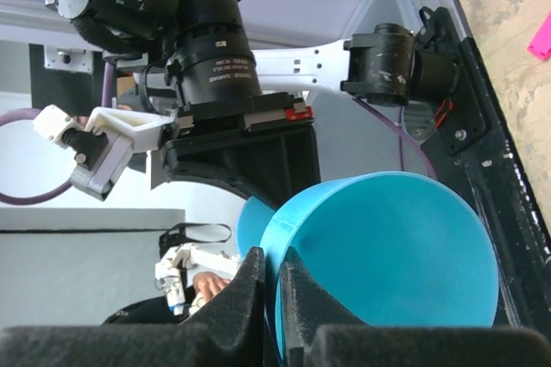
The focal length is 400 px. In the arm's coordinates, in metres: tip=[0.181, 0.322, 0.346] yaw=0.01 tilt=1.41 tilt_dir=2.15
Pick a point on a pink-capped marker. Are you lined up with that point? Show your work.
Pink-capped marker: at (543, 36)
Where the gripper would land if lowered vertically: (357, 248)
Offset right in the picture: about -0.136 m, ignoring height (the point only appears right of the landing spot because of the viewpoint)
Offset up in the picture: about 0.207 m
Picture right, in the arm's axes = (cos(yaw), sin(yaw)) = (cos(0.01), sin(0.01)) = (1.000, 0.010)
Picture up, in the arm's axes = (-sin(yaw), cos(yaw)) = (-0.010, 1.000)
Move = offset right * picture right + offset up * picture up = -0.136 * (1.000, 0.010) + 0.207 * (-0.010, 1.000) = (-0.138, 0.206) m
Goal = tip + move = (0.181, 0.322) + (-0.138, 0.206) = (0.043, 0.528) m
Length of the move = sqrt((-0.138)^2 + 0.206^2) = 0.248 m
Lined up (within 0.02 m)? 0.248 >= 0.02, so no
